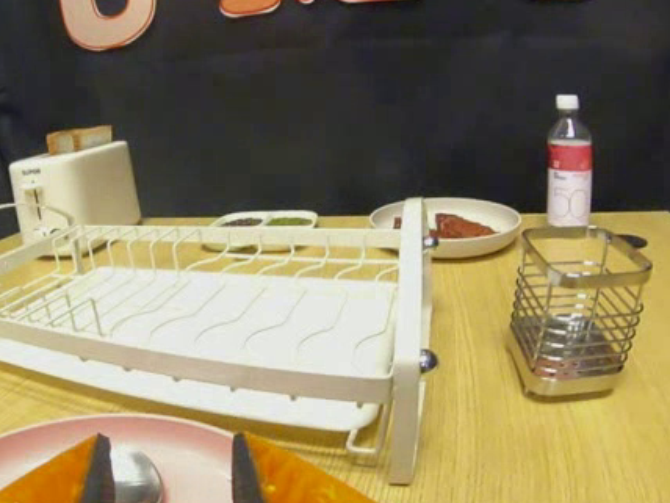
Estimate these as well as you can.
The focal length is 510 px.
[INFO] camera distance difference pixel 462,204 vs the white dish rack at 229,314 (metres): 0.274
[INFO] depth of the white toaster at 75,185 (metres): 0.590
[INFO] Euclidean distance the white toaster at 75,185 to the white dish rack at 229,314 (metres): 0.330
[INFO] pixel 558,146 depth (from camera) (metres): 0.577
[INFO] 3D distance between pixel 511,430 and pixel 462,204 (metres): 0.476
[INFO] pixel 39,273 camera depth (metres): 0.528
